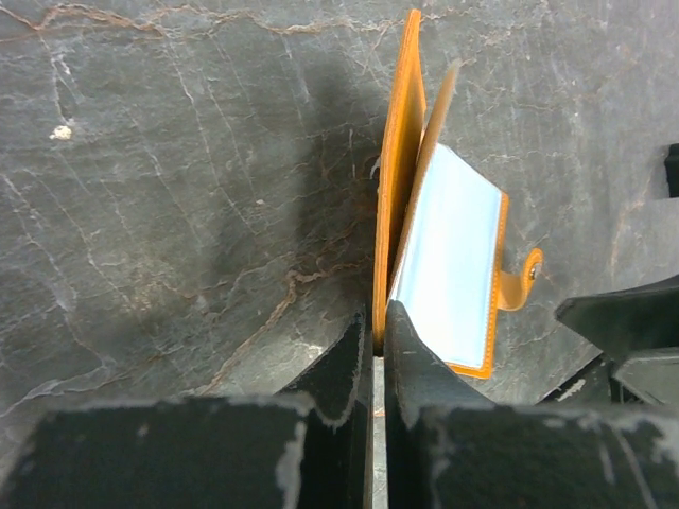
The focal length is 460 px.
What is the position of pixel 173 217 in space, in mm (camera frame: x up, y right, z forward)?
(11, -49, 142)

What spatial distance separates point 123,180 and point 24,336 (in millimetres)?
46

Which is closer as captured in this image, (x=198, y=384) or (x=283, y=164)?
(x=198, y=384)

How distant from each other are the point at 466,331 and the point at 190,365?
122 millimetres

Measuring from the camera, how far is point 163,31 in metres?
0.14

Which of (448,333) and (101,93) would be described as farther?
(448,333)

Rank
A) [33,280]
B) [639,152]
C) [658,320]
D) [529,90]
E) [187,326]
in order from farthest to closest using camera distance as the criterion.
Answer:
[639,152]
[529,90]
[658,320]
[187,326]
[33,280]

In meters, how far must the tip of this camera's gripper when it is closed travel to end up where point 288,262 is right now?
0.04

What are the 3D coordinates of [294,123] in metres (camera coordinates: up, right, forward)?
(0.048, -0.016, 0.170)

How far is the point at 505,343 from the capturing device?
0.852 ft

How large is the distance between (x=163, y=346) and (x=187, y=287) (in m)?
0.02

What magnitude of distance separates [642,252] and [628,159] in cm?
9.7

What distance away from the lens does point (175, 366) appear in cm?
14.1

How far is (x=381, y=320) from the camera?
12.2cm

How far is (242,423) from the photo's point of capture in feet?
0.11

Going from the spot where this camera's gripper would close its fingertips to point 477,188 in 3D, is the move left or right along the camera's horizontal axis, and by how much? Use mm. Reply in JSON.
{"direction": "right", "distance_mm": 54}

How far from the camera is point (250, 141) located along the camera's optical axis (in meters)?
0.16

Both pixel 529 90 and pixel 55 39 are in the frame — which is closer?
pixel 55 39

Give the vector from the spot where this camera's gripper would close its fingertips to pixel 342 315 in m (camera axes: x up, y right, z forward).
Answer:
(-0.005, -0.012, 0.034)

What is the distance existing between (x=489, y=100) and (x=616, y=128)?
22.0cm

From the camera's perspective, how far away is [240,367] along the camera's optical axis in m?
0.15

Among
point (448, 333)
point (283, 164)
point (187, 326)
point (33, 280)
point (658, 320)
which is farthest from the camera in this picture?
point (658, 320)

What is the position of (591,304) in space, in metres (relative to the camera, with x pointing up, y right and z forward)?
(-0.029, 0.144, 0.247)

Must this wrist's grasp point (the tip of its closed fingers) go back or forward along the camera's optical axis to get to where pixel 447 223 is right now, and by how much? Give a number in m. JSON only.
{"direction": "forward", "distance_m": 0.052}

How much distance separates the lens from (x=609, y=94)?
38.3 cm

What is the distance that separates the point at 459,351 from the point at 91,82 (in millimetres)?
170

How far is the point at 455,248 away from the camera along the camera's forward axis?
0.670 feet
